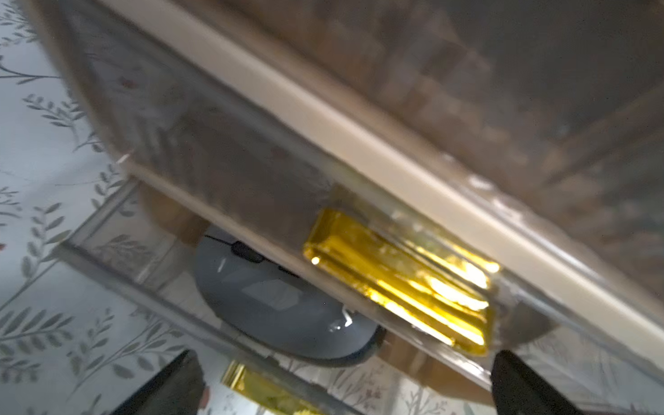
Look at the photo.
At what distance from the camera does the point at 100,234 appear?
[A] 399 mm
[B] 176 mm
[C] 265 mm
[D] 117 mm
B
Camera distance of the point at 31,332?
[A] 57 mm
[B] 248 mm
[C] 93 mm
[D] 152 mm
D
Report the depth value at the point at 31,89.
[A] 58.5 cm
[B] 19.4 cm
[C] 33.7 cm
B
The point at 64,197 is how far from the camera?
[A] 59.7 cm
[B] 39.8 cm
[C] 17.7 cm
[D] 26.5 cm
C
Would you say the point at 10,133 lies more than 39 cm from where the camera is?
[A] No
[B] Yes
A
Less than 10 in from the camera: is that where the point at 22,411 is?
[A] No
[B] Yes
B
